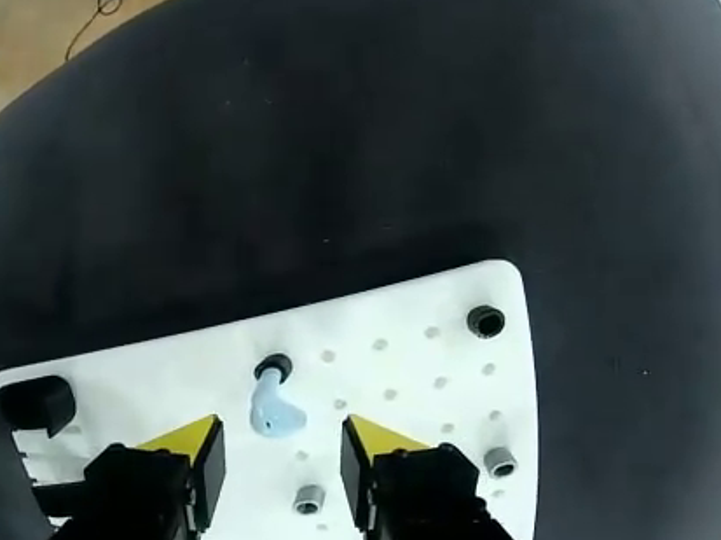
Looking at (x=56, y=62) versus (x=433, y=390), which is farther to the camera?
(x=56, y=62)

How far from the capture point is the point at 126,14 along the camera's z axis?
0.927m

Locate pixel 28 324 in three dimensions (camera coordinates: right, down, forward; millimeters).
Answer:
(-189, 30, 148)

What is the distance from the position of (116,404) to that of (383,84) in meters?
0.188

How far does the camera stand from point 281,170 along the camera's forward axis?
14.1cm

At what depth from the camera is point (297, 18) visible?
0.141 meters

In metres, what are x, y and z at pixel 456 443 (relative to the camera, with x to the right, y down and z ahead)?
(0.041, 0.067, 0.133)

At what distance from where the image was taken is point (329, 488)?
13.5 cm

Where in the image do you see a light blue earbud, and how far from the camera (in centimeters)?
(271,402), 10.5 centimeters

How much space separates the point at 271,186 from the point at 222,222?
0.082ft

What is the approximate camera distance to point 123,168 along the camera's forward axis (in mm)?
145

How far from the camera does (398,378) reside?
0.134m

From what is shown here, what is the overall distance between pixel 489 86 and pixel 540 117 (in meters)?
0.025

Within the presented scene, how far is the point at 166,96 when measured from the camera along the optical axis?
14.4 centimetres

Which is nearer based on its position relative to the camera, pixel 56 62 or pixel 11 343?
pixel 11 343

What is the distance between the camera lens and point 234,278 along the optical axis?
14.2 centimetres

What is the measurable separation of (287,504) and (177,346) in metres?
0.084
